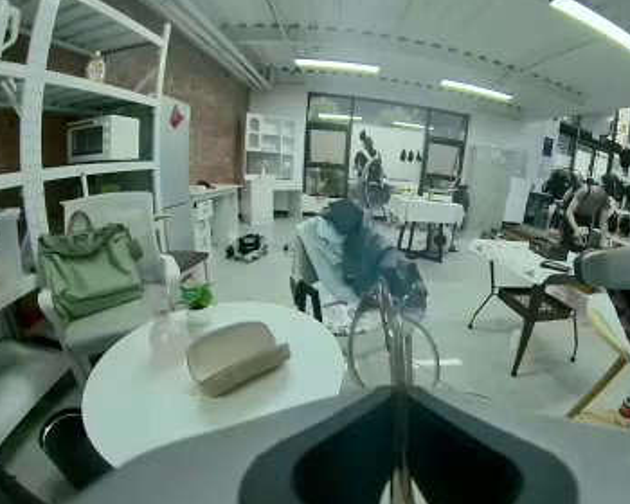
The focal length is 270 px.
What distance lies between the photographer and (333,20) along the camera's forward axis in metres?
2.760

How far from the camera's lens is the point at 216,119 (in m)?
3.914

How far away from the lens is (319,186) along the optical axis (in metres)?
5.129

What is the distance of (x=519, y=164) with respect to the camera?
4.289 m

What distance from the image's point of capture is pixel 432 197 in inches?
109.17

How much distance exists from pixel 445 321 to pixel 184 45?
12.992 feet

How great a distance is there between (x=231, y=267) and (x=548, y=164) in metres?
6.086

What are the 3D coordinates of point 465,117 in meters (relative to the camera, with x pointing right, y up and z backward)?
(2.712, 2.611, -4.285)

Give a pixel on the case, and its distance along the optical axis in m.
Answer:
[238, 353], 0.485 m

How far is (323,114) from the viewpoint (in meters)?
4.765

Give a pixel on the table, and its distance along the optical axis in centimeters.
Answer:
(159,411), 37.8 centimeters

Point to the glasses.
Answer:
[395,332]

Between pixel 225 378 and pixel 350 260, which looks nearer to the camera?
pixel 225 378

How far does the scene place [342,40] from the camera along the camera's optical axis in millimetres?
3068

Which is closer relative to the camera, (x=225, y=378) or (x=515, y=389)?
(x=225, y=378)

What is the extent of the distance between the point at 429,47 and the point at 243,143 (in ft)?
10.946

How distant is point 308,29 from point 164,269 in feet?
11.480

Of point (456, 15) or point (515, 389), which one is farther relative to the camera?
point (456, 15)

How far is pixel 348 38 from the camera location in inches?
120.10

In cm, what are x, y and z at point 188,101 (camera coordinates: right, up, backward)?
(-162.1, 178.8, -311.4)
